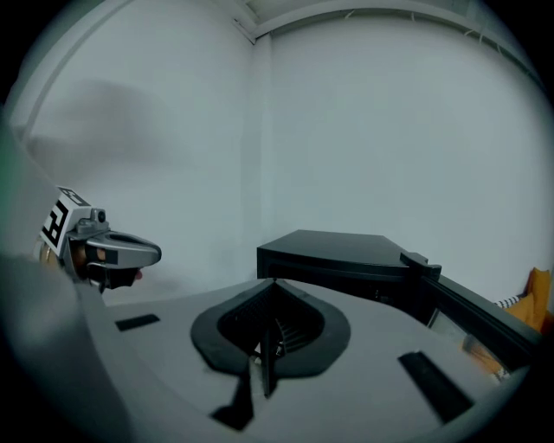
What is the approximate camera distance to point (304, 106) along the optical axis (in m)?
0.561

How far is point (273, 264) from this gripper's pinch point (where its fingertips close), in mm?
203

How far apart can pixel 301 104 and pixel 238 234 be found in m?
0.806

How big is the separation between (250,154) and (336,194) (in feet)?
1.615

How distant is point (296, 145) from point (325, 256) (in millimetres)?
560

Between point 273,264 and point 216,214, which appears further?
point 216,214

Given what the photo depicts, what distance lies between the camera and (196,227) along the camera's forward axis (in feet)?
1.682

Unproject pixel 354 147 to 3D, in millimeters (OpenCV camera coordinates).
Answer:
(342, -309, 482)

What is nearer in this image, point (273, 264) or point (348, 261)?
point (348, 261)

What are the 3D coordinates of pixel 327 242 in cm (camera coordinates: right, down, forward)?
(15.4, 7.5, 37.4)

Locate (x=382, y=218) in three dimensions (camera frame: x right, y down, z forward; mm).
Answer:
(438, 2, 455)

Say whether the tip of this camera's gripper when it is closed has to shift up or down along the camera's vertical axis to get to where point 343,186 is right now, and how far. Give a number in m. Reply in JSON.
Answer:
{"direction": "up", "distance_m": 0.190}

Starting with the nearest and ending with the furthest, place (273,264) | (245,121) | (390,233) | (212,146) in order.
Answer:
(273,264), (390,233), (212,146), (245,121)

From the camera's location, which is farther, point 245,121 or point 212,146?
point 245,121

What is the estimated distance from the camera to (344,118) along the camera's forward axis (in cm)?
48.3

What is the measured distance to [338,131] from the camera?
1.656ft

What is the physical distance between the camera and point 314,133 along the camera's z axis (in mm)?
555

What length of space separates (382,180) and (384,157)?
10.0 cm

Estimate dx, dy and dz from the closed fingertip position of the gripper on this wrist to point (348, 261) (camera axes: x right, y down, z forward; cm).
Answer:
(14.6, 3.1, 11.9)

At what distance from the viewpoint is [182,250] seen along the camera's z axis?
454 millimetres

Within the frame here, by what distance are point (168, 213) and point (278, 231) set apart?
0.503 metres

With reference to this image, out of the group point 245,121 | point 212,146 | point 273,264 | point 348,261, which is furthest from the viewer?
point 245,121

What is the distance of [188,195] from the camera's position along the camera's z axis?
47.1cm

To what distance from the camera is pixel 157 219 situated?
1.206 feet

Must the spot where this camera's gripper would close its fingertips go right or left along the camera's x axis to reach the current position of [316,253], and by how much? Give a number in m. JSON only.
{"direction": "right", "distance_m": 0.096}

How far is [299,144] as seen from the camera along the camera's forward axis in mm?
593

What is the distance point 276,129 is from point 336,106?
33.3cm
